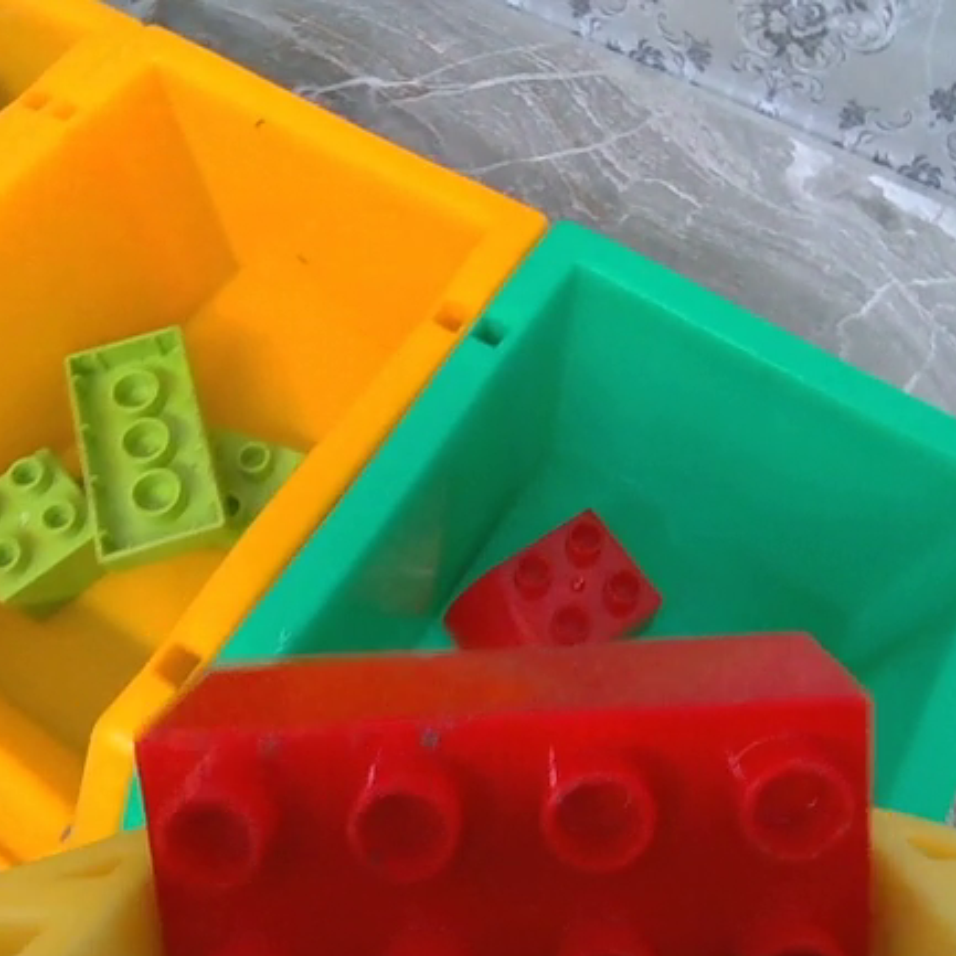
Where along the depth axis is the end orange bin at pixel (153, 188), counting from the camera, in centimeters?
23.1

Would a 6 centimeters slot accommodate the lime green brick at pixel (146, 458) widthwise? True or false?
True

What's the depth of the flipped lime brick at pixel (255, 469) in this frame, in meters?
0.237

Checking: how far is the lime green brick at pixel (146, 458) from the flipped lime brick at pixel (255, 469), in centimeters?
2.8

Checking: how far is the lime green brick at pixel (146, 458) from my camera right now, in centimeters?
22.3

